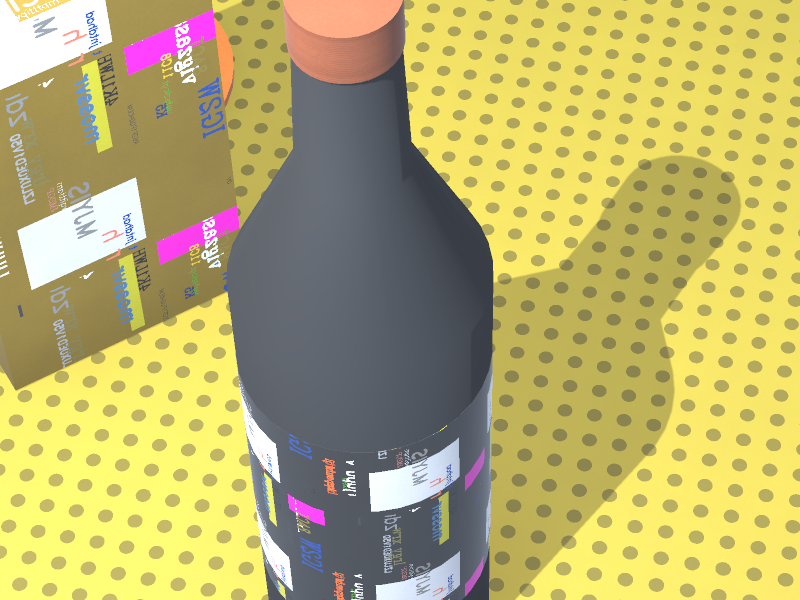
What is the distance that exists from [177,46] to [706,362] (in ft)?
0.765

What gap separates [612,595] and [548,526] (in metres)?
0.035

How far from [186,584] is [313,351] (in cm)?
20.4

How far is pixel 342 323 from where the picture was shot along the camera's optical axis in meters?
0.669

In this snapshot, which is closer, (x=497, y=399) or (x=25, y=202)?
(x=25, y=202)

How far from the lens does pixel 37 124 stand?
803 millimetres

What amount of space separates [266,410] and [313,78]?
131mm

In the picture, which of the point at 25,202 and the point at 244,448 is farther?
the point at 244,448

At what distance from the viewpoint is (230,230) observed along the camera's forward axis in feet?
2.954

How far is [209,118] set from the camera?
2.780ft

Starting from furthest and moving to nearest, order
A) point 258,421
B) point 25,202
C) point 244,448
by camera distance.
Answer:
point 244,448
point 25,202
point 258,421

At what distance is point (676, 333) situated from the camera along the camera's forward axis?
2.993 feet

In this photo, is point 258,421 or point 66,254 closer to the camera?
point 258,421

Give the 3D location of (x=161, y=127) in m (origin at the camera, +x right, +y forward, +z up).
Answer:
(-0.081, 0.837, 0.059)

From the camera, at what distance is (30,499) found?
876mm

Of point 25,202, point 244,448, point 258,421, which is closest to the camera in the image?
point 258,421

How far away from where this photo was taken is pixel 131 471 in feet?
2.895

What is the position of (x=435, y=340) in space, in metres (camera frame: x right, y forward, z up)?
(0.010, 0.679, -0.011)

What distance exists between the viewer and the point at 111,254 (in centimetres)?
87.4

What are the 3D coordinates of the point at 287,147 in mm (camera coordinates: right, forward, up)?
(-44, 969, 60)

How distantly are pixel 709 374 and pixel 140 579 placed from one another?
0.720ft

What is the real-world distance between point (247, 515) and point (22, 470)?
3.30 inches

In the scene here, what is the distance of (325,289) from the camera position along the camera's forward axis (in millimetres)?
665
